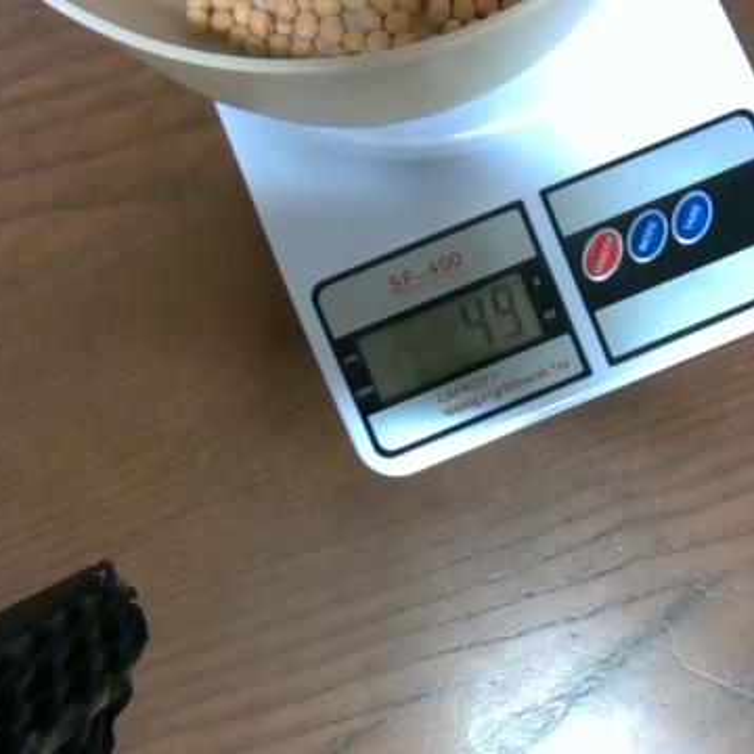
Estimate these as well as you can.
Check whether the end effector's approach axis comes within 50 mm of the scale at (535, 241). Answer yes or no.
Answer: Yes.
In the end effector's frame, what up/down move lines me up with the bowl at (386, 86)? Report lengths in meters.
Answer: up by 0.065
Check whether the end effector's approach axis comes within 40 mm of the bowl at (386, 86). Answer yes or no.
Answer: No.
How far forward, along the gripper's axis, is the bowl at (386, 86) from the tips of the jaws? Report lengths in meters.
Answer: 0.070
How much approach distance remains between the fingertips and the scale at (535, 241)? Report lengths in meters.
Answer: 0.125
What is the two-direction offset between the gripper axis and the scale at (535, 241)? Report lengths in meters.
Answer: right by 0.022, up by 0.020
